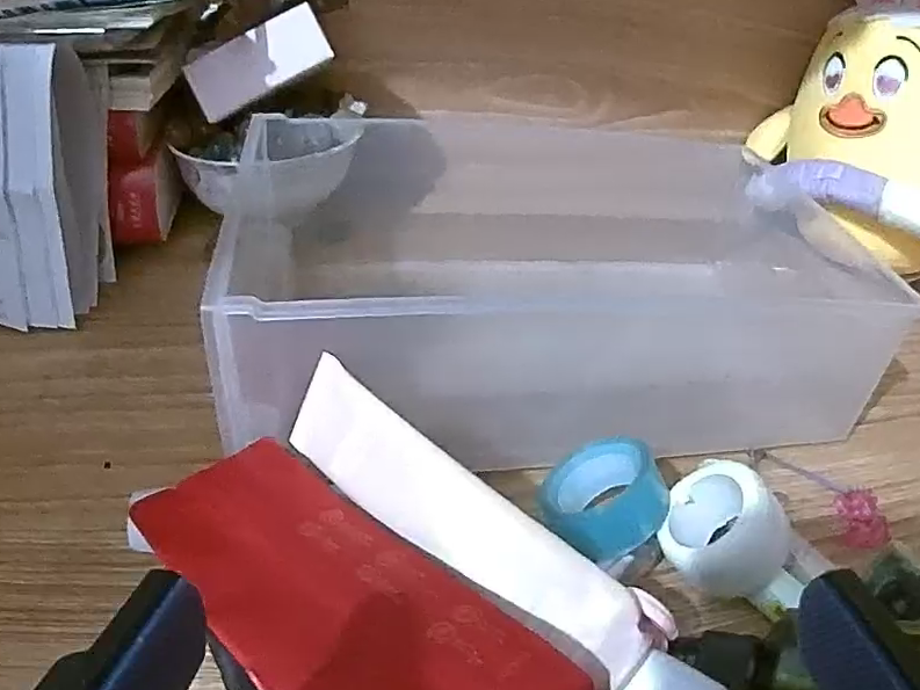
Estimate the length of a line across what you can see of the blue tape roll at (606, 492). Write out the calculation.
Actual span ≈ 4.0 cm
Opposite edges: (561, 459), (656, 532)
Apparent span = √((656 - 561)² + (532 - 459)²) = 120 px
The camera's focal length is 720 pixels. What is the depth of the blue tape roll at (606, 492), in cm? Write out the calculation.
Distance = focal length × actual span / apparent span = 720 × 4.0 / 120 = 24.0 cm
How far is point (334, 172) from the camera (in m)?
0.323
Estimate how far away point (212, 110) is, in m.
0.319
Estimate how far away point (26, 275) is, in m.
0.262
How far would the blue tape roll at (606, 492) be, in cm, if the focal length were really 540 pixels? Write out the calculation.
Distance = focal length × actual span / apparent span = 540 × 4.0 / 120 = 18.0 cm
